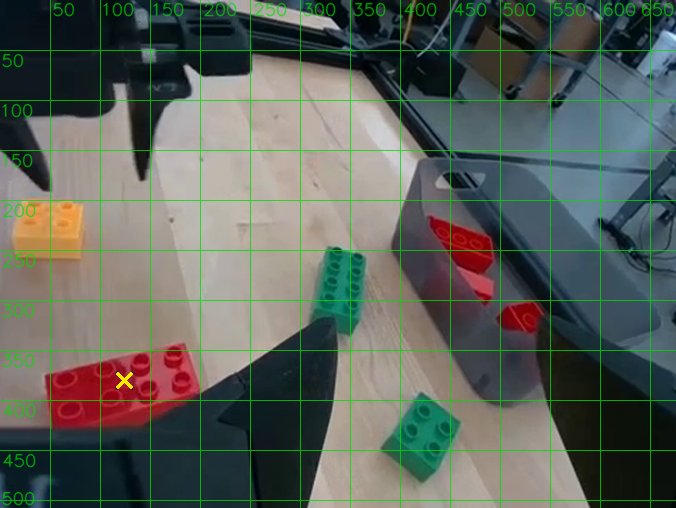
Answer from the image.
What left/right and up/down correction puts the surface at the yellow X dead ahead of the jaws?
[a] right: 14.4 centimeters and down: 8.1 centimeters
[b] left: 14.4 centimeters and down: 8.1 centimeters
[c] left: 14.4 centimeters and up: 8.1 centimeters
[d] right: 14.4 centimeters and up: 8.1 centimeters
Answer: b
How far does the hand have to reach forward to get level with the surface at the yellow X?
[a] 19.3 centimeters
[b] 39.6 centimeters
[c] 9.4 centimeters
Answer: c
